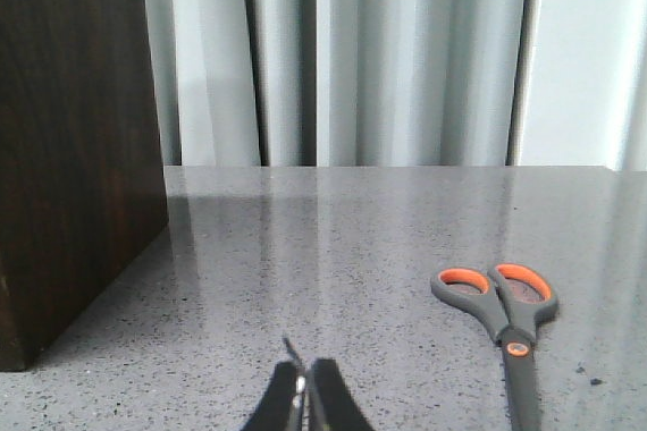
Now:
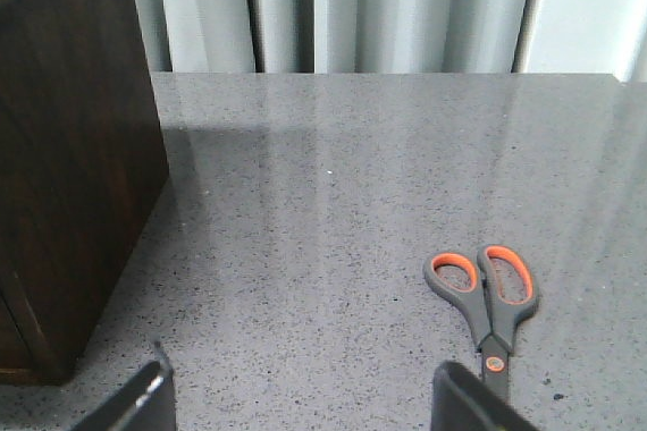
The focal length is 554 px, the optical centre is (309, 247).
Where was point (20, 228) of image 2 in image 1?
[4, 160]
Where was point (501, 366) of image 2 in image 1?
[525, 351]
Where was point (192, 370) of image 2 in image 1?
[171, 359]
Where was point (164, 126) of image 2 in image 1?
[168, 195]
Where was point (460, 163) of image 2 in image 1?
[462, 218]
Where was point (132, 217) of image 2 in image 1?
[124, 237]
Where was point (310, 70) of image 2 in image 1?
[312, 165]
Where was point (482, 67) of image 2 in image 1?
[478, 162]
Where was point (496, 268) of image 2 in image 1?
[509, 281]
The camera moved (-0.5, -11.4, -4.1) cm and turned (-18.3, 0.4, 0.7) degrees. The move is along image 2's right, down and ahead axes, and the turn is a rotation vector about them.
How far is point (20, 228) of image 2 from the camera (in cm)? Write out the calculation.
Match in image 1: (4, 160)
Lens distortion: small
Corrected for the turn = (4, 160) rotated by (18.3, -0.4, -0.7) degrees = (-37, -34)
Disparity in y = -34 - 228 = -262 px
Pixels from centre = -34 - 247 = -281 px
Depth = (focal length · move down - pixels from centre · move ahead) / disparity = (554 · (-11.4) - (-281) · (-4.1)) / (-262) = (-6315.6 - 1152.1) / (-262) = -7467.7 / (-262) = 28.5 cm
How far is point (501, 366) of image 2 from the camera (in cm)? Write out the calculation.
Match in image 1: (525, 351)
Lens distortion: small
Corrected for the turn = (525, 351) rotated by (18.3, -0.4, -0.7) degrees = (519, 170)
Disparity in y = 170 - 366 = -196 px
Pixels from centre = 170 - 247 = -77 px
Depth = (focal length · move down - pixels from centre · move ahead) / disparity = (554 · (-11.4) - (-77) · (-4.1)) / (-196) = (-6315.6 - 315.7) / (-196) = -6631.3 / (-196) = 33.8 cm
